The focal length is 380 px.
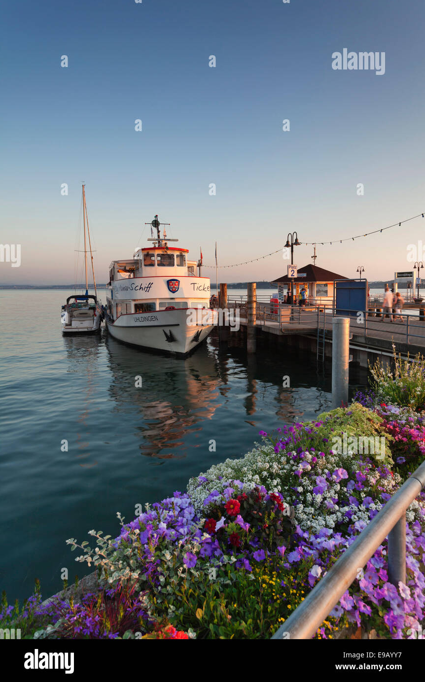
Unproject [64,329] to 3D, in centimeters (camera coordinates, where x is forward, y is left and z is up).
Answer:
(3187, 1241, 97)

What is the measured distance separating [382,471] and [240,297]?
3430cm

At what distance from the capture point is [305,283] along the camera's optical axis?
113 feet

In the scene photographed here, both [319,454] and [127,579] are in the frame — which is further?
[319,454]

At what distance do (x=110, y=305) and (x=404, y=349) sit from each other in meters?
25.4

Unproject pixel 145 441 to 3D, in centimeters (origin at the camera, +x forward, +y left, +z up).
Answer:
(922, 162, -243)

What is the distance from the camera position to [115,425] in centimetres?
1053

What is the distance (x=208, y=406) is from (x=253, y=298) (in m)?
10.0

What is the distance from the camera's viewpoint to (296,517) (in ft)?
12.0

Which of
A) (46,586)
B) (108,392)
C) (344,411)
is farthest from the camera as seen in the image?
(108,392)

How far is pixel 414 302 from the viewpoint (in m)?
29.0

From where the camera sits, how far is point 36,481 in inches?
284

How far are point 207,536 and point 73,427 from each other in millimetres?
8094

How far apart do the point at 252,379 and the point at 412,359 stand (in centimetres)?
662

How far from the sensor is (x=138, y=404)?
494 inches

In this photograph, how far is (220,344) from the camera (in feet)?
83.5

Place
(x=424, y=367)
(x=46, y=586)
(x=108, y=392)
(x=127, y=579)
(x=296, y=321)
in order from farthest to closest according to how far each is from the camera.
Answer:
(x=296, y=321) → (x=108, y=392) → (x=424, y=367) → (x=46, y=586) → (x=127, y=579)

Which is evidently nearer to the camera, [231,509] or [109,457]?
[231,509]

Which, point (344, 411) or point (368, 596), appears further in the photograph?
point (344, 411)

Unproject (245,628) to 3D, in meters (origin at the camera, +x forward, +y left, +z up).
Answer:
(2.29, -0.20, -1.73)

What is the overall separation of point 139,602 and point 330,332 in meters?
15.3

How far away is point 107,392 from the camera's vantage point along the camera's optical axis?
562 inches

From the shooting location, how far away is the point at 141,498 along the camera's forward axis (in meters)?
6.40
